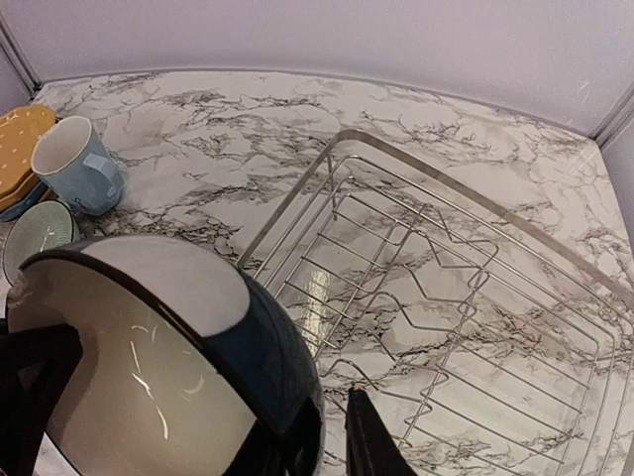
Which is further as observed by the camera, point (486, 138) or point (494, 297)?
point (486, 138)

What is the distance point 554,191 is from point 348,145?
1.042ft

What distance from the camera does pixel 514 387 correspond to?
29.8 centimetres

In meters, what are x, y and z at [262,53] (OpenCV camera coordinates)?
(-0.075, -0.292, 0.491)

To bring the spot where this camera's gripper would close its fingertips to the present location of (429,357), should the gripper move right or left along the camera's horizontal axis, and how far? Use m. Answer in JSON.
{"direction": "right", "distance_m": 0.121}

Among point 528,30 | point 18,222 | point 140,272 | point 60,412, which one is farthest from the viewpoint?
point 528,30

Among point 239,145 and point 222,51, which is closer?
point 239,145

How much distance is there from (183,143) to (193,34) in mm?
203

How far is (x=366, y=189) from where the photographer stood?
40.1 cm

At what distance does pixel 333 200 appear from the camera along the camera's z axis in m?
0.39

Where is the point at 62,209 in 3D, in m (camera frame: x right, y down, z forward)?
(-0.280, -0.029, 0.319)

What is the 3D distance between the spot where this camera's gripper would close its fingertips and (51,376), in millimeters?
97

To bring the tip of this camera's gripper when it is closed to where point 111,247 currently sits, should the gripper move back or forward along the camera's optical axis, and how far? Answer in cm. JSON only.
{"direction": "back", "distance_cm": 2.0}

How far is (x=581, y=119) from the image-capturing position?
474 mm

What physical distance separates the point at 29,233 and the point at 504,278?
1.884 feet

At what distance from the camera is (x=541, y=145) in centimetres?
45.3

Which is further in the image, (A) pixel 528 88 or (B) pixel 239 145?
(A) pixel 528 88

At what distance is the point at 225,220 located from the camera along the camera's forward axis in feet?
1.24

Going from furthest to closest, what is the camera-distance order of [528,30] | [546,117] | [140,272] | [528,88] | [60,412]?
1. [546,117]
2. [528,88]
3. [528,30]
4. [60,412]
5. [140,272]

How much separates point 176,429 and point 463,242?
35.7 cm

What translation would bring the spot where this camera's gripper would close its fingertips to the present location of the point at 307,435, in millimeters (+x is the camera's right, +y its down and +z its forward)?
(-1, -2, -18)

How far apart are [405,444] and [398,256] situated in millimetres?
198

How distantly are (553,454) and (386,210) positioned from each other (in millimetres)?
356

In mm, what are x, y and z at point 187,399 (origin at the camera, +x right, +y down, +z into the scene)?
(-45, 61, 112)

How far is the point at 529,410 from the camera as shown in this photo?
0.29m

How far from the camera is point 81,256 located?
0.07m

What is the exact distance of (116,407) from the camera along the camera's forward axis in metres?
0.11
